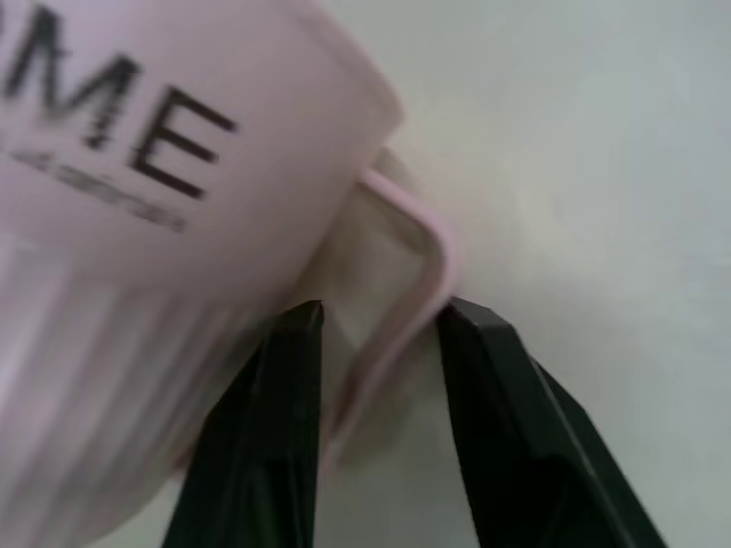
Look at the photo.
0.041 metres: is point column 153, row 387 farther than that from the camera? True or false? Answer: True
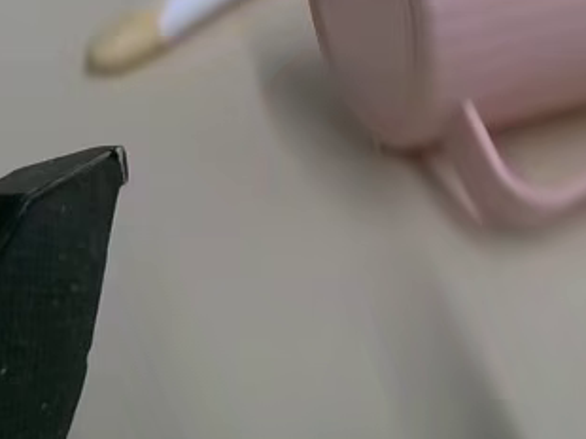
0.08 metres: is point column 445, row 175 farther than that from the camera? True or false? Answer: True
